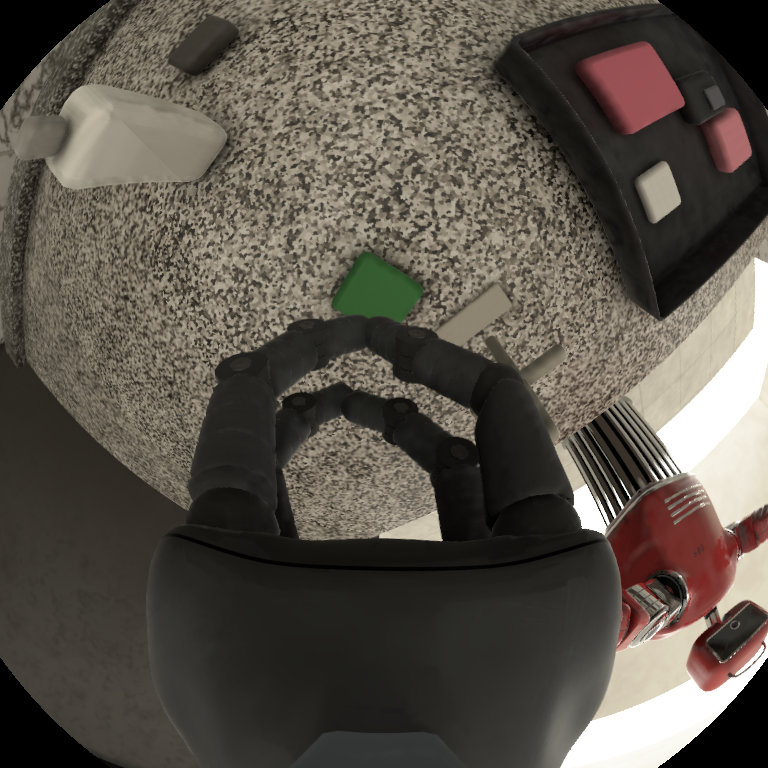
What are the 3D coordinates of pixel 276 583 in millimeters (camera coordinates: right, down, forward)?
(-13, 24, 27)

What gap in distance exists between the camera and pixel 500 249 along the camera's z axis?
0.257m

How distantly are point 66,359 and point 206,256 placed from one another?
489 millimetres

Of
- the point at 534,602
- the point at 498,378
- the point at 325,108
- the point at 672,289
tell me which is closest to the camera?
the point at 534,602

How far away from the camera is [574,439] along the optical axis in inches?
27.97

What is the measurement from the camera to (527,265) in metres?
0.264

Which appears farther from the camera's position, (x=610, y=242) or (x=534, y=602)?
(x=610, y=242)

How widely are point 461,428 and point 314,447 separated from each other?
0.222 metres

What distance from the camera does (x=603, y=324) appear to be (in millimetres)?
295

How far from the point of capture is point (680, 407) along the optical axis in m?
1.459

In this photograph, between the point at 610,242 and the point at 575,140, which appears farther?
the point at 610,242

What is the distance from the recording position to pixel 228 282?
0.278 meters

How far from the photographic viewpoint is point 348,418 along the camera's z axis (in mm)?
131

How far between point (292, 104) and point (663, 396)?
2534 millimetres

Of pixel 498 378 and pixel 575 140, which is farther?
pixel 575 140

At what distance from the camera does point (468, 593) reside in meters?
0.026

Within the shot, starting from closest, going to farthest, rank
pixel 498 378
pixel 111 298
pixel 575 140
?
pixel 498 378 → pixel 575 140 → pixel 111 298

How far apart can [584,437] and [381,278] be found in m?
0.746

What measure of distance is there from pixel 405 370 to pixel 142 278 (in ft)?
1.286

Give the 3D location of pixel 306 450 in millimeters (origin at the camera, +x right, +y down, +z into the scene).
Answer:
(-121, 104, 425)

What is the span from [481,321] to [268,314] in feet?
0.791

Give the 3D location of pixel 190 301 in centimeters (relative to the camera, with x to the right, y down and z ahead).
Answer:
(-24.2, -10.3, 28.8)

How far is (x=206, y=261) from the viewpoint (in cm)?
26.1
